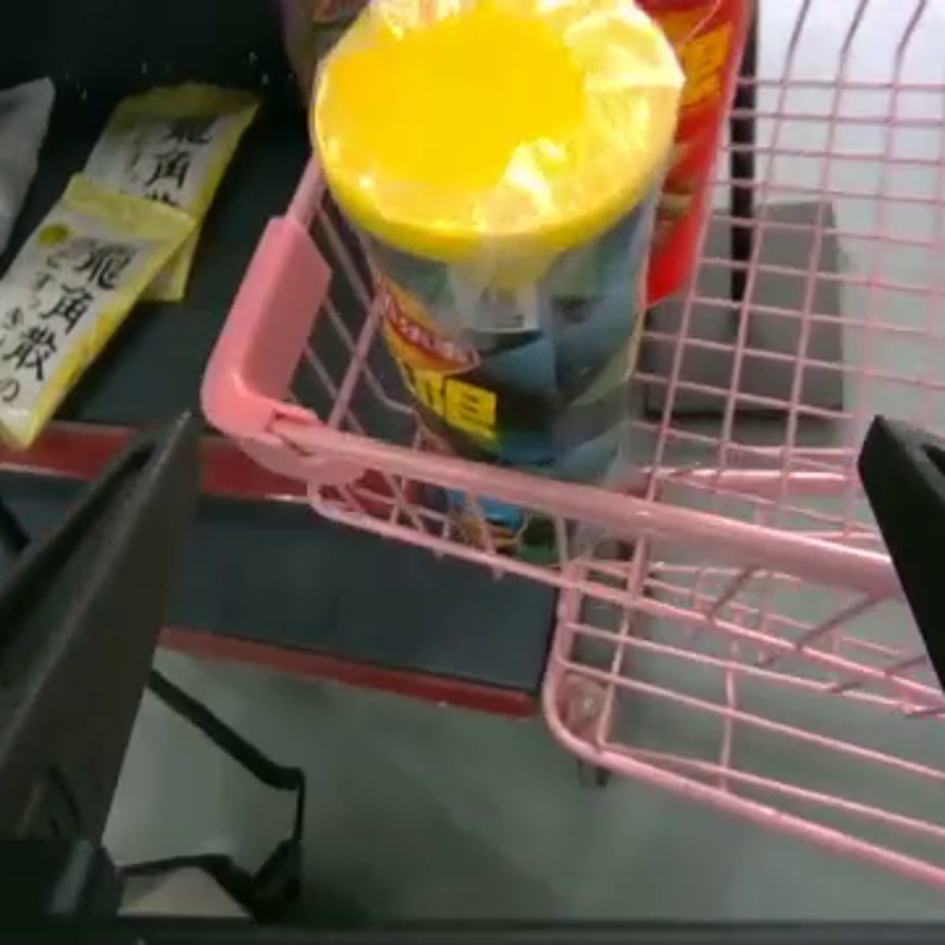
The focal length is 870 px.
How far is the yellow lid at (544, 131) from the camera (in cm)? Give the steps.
Actual size ≈ 6.8 cm
Edge pixels: (313, 131), (673, 131)
Apparent size = 673 − 313 = 360 px
Depth = focal length × actual size / apparent size = 870 × 6.8 / 360 = 16.4 cm
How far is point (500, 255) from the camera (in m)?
0.161
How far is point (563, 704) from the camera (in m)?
0.845
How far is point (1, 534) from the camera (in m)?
1.109
